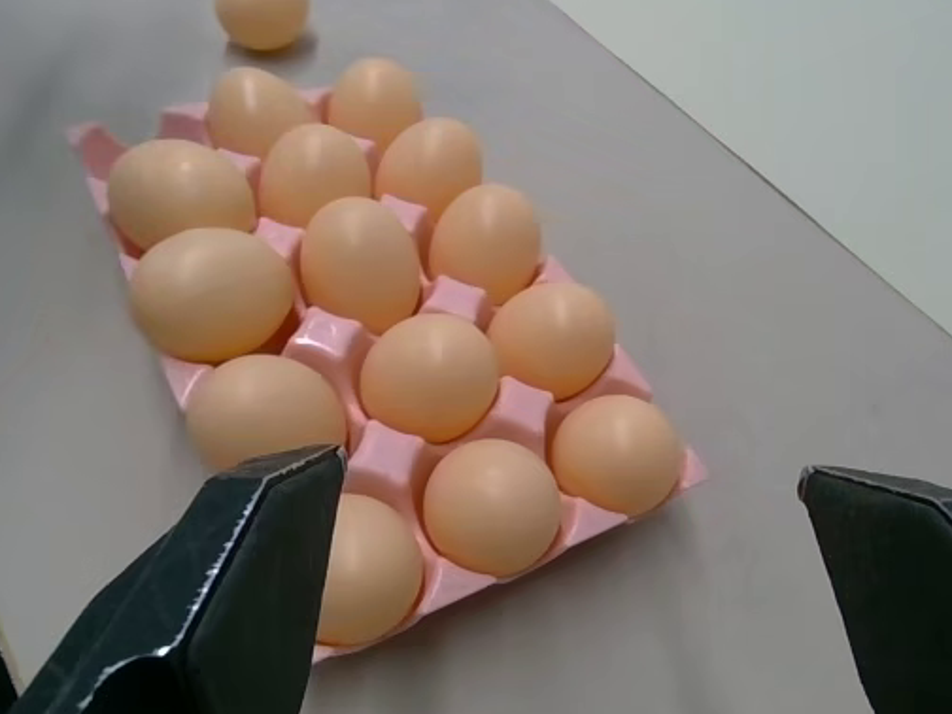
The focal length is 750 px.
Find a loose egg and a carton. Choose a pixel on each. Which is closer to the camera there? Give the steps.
Loose egg: pixel (261, 12), depth ≈ 35.8 cm
Carton: pixel (99, 140), depth ≈ 27.5 cm
Compare the depths: 27.5 < 35.8
Closer: carton
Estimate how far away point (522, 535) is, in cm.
20.2
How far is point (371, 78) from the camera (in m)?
0.308
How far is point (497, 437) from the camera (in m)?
0.232
